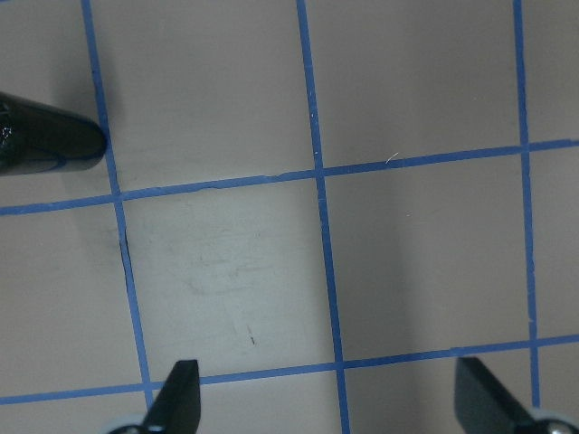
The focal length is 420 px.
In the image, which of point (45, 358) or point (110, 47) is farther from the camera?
point (45, 358)

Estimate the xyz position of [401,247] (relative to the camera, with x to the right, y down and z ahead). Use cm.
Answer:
(12.8, 3.7, 49.9)

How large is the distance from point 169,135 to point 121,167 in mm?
68

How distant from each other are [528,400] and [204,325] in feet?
1.361

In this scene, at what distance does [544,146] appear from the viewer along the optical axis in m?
0.485

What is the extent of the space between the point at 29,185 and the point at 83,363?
225 millimetres

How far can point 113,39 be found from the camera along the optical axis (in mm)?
471

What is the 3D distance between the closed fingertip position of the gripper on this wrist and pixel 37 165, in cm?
34.1

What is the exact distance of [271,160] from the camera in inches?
19.16

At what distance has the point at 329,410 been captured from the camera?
0.522m

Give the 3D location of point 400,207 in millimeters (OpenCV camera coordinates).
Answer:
(126, -10, 493)

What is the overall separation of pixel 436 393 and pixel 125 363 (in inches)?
15.24

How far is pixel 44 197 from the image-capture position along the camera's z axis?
49.2cm

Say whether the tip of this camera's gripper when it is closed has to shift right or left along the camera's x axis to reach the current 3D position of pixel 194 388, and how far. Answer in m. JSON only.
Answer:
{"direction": "left", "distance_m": 0.045}

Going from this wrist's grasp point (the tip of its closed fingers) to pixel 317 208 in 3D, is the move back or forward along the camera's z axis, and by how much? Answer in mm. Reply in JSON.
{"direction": "forward", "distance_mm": 333}

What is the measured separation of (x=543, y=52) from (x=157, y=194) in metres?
0.472

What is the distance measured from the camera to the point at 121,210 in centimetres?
49.4

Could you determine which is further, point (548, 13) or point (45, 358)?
point (45, 358)

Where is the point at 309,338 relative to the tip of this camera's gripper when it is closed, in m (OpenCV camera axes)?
(0.008, 0.091, 0.351)

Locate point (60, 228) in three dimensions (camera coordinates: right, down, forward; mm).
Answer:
(-277, 14, 496)

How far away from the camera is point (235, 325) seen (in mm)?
510

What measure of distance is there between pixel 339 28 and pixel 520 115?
0.756 feet

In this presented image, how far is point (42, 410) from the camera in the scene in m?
0.522

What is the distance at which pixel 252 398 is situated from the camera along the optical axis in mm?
520
